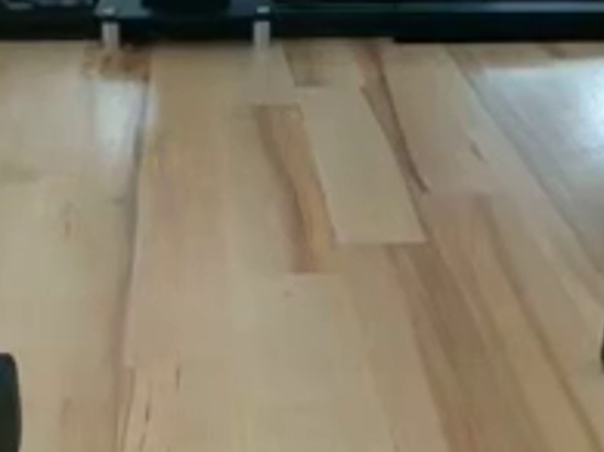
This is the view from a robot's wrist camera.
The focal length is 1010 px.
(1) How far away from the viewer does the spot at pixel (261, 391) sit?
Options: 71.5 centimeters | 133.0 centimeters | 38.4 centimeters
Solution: 38.4 centimeters
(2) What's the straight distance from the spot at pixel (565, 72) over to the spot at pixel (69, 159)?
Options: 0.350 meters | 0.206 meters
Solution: 0.350 meters
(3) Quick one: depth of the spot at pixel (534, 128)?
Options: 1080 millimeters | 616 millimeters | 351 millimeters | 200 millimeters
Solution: 616 millimeters
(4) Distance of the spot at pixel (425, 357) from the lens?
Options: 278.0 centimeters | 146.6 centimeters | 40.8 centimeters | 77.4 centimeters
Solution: 40.8 centimeters
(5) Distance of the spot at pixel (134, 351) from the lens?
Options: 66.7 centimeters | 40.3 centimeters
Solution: 40.3 centimeters
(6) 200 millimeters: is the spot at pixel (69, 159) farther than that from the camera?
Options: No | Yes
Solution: Yes
